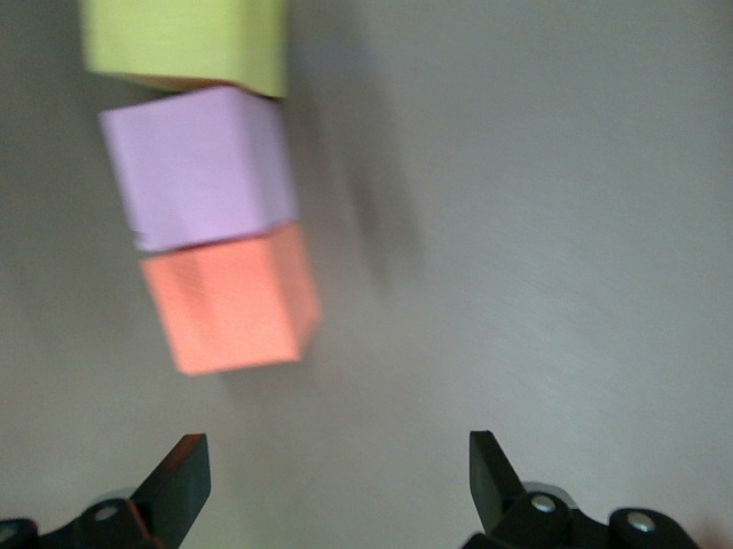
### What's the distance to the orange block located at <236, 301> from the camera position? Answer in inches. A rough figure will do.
8

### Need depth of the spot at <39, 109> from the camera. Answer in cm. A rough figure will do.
25

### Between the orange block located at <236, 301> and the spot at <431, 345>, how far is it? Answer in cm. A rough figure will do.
12

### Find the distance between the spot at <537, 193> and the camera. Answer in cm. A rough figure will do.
24

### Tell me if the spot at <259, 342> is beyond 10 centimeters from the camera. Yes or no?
Yes.

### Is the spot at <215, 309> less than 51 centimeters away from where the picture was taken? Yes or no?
Yes.

